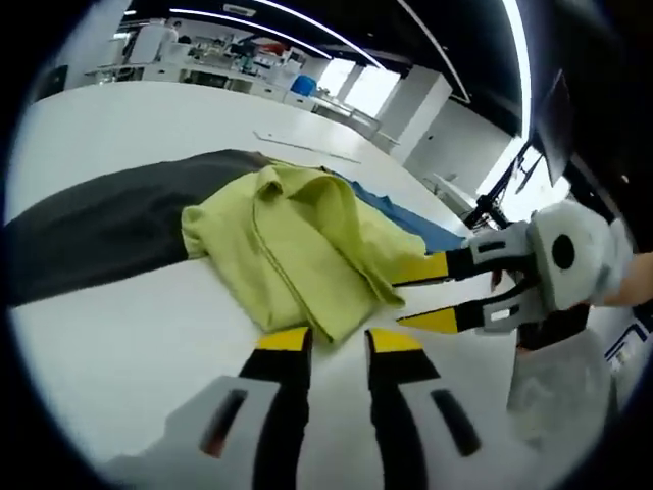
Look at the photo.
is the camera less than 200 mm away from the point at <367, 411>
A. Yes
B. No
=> A
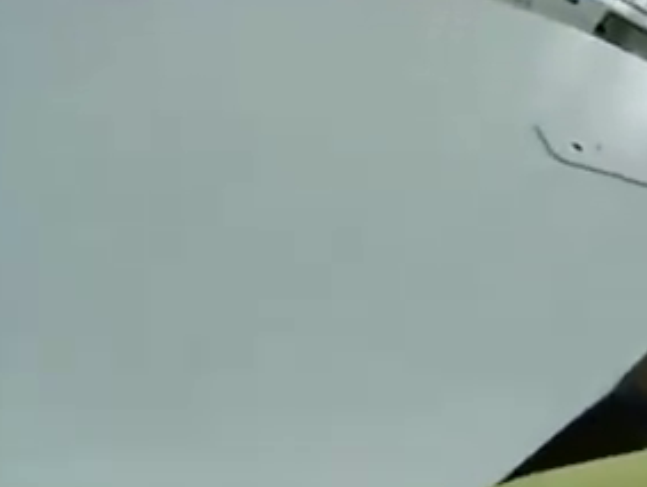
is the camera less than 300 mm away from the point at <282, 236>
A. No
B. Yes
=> B
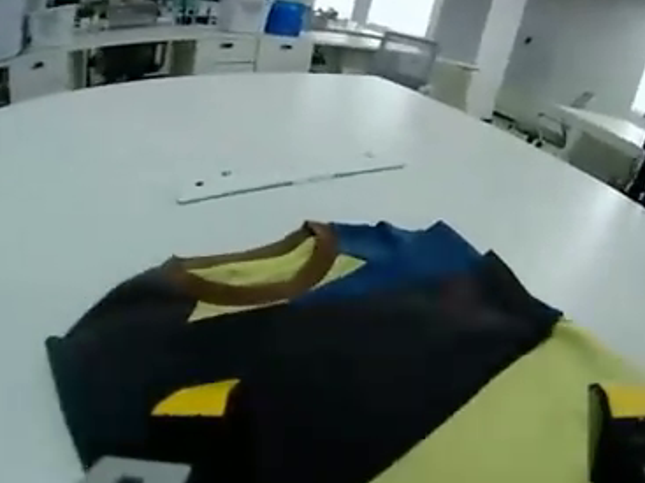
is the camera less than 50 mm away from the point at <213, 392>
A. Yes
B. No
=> B
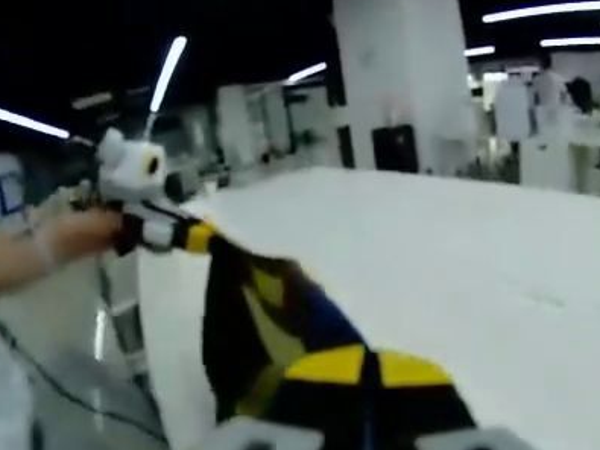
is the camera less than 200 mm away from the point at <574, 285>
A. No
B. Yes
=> A
